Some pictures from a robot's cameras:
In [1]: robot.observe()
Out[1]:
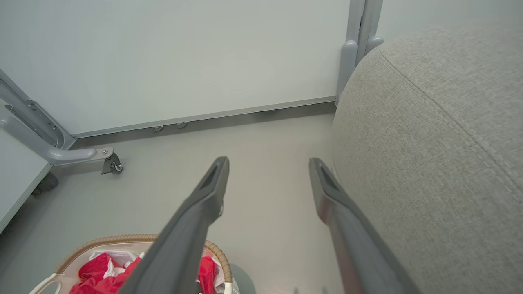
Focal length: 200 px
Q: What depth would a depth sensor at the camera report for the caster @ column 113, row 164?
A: 62 centimeters.
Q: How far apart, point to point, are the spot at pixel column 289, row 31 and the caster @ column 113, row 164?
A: 64 centimeters.
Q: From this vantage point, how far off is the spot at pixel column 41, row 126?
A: 63 centimeters.
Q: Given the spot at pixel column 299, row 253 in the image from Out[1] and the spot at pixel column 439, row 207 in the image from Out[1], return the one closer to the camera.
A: The spot at pixel column 439, row 207 in the image from Out[1].
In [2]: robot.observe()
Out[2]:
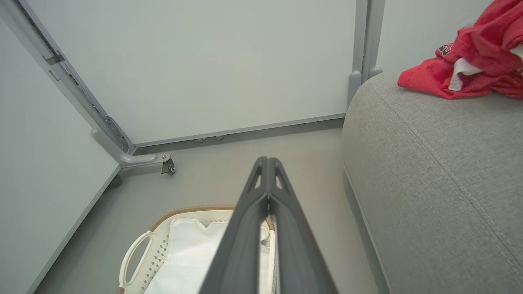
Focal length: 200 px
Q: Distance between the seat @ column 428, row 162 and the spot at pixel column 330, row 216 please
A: 36 centimeters.
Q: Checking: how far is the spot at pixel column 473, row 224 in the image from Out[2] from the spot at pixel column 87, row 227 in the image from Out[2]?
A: 101 centimeters.
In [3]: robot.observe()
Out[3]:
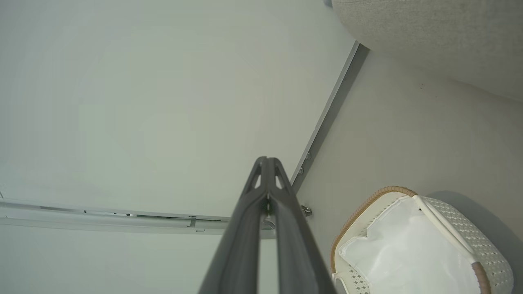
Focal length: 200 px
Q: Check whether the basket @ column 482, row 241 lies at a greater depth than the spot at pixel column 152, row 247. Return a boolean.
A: False
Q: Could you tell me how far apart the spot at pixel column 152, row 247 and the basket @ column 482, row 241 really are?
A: 91 centimeters.
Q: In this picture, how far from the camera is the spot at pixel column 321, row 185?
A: 83 centimeters.
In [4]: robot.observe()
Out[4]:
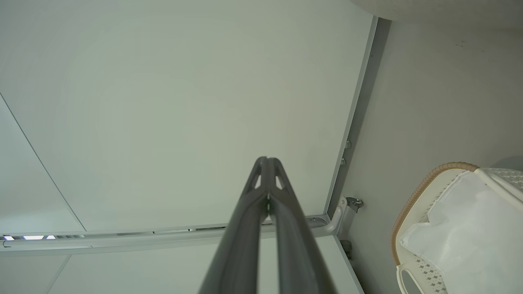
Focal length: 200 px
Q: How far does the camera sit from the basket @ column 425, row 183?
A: 38 centimeters.
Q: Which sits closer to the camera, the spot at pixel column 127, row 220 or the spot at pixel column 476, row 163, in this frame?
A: The spot at pixel column 476, row 163.
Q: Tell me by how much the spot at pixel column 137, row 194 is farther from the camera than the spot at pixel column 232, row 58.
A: 22 centimeters.
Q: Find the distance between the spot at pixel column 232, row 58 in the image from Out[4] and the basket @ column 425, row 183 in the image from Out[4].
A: 59 centimeters.
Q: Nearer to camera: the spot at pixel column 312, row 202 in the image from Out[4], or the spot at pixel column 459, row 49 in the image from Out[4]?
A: The spot at pixel column 459, row 49 in the image from Out[4].
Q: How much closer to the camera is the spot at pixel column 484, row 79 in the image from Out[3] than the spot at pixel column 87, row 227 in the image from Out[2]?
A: 48 centimeters.
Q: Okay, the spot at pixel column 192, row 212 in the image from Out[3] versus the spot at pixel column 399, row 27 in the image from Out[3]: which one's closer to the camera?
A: The spot at pixel column 399, row 27 in the image from Out[3].
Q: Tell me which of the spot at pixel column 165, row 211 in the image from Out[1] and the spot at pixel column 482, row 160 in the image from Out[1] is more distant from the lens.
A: The spot at pixel column 165, row 211 in the image from Out[1].
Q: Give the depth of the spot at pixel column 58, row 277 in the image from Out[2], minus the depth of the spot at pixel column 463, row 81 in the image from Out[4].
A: 16 centimeters.
